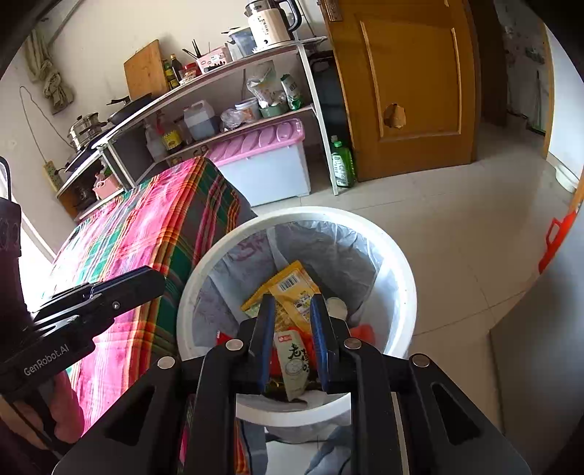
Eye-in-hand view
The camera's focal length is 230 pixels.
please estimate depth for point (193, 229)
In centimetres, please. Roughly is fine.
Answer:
Looks like 32 cm.
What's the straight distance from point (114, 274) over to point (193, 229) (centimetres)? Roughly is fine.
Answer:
Roughly 14 cm in a straight line.
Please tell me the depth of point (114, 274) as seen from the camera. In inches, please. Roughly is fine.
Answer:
Roughly 9 in from the viewpoint.
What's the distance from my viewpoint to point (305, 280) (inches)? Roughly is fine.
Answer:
The depth is 12 in.
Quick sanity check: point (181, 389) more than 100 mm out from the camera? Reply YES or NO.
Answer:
NO
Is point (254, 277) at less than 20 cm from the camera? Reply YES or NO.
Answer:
NO
